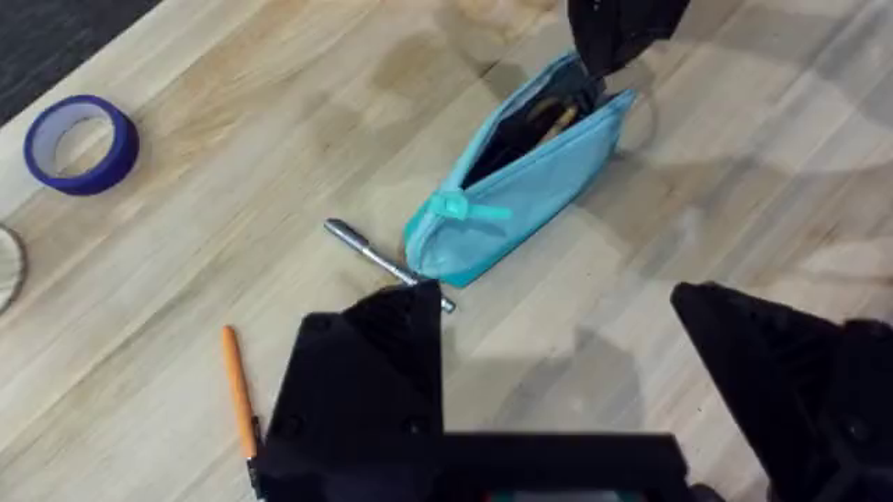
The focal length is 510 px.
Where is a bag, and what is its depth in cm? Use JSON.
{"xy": [525, 168], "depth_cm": 37.1}
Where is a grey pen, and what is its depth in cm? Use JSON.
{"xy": [352, 237], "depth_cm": 45.5}
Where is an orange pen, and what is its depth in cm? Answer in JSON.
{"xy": [246, 420], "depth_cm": 42.3}
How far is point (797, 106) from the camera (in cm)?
47.9
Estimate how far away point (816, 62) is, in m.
0.490
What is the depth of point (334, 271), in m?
0.459
